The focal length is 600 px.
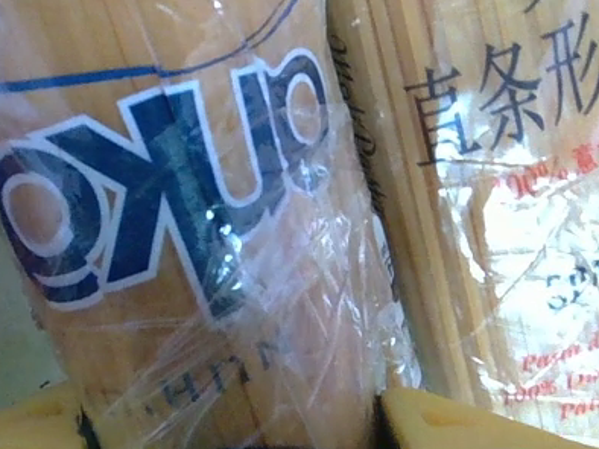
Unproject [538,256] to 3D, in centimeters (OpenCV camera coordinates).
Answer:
(3.7, 0.5, 9.6)

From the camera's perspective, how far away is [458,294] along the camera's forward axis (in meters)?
0.10

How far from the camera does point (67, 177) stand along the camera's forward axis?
5.7 cm

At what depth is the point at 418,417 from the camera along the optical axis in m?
0.08

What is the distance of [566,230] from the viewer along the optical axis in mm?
96

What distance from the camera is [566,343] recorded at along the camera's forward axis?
10.1 cm

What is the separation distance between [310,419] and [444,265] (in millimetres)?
35

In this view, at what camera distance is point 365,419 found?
79 millimetres

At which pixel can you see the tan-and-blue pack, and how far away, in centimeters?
(169, 131), 5.8 centimeters

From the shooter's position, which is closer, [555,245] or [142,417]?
[142,417]

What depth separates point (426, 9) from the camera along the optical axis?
81 millimetres

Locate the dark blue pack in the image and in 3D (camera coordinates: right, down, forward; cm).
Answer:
(172, 184), at (-1.3, -0.4, 6.0)

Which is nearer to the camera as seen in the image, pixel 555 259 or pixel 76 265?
pixel 76 265

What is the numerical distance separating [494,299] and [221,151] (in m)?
0.06

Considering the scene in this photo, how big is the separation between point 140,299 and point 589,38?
0.07 meters

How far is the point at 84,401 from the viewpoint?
0.07 metres

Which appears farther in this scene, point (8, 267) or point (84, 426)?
point (8, 267)

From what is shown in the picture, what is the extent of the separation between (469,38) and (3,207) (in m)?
0.06

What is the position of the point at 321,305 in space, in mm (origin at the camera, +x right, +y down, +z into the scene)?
(2, 9, 70)
